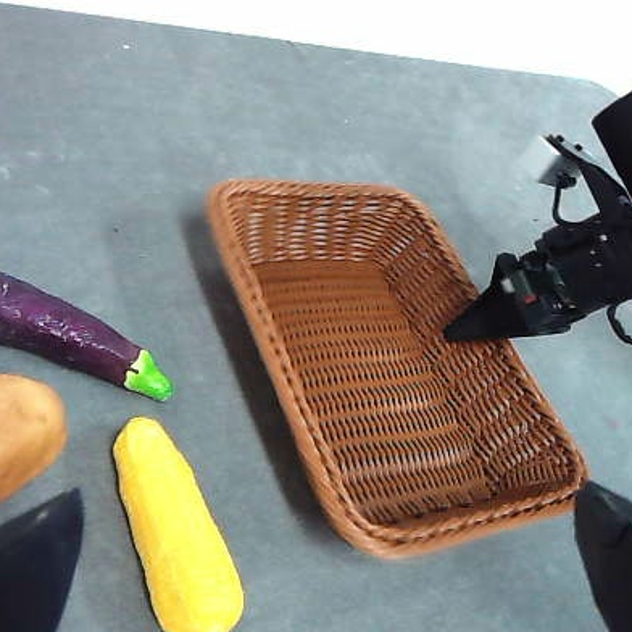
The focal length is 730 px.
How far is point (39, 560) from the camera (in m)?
0.112
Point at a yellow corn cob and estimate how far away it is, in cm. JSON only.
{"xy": [195, 590], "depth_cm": 35.7}
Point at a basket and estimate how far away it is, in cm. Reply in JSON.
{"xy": [432, 442], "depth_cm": 51.8}
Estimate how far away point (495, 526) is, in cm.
42.0
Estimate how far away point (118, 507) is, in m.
0.413
